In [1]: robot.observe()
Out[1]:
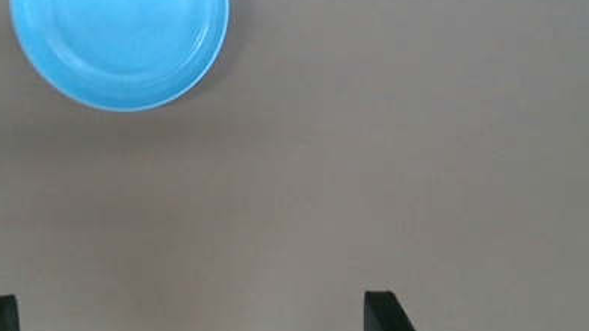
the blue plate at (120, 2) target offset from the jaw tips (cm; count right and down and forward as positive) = [-8.8, -9.7, 40.0]
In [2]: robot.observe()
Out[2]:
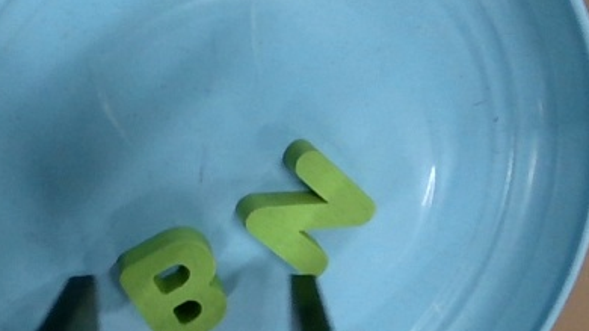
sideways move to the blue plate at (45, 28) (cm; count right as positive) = -3.3
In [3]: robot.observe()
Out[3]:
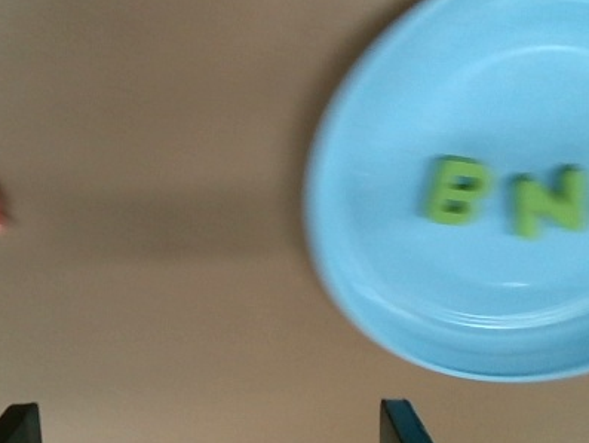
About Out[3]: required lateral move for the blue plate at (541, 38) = right
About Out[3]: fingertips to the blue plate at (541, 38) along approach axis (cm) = 8.2
